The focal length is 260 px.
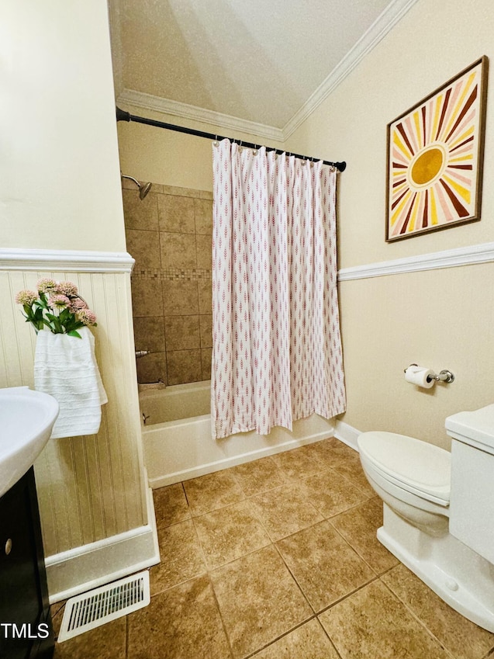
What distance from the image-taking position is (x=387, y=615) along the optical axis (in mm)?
863

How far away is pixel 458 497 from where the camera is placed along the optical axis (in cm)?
77

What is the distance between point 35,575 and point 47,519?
30 cm

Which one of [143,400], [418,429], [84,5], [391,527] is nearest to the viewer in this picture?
[84,5]

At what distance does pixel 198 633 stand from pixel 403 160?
2.19 m

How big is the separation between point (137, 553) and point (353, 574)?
2.79 ft

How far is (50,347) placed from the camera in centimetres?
79

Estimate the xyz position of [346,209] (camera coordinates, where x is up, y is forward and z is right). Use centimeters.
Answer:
(82, 178, 68)

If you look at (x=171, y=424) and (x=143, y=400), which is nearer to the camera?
(x=171, y=424)

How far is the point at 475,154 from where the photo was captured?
43.1 inches

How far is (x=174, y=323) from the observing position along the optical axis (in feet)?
7.29

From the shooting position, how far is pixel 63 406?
0.80 m

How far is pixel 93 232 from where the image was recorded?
36.0 inches

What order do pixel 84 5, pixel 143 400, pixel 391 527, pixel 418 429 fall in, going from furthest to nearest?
pixel 143 400, pixel 418 429, pixel 391 527, pixel 84 5

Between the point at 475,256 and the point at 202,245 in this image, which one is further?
the point at 202,245

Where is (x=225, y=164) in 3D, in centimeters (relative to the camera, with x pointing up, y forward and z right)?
(95, 149, -12)

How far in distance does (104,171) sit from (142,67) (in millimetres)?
1367

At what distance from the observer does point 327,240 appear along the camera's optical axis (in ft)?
5.86

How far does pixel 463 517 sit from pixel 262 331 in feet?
3.71

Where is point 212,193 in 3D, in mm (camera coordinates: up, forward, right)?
(1197, 2285, -307)

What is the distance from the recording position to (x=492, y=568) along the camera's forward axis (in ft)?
2.65

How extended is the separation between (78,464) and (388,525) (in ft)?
4.16

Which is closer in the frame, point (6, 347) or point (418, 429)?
point (6, 347)
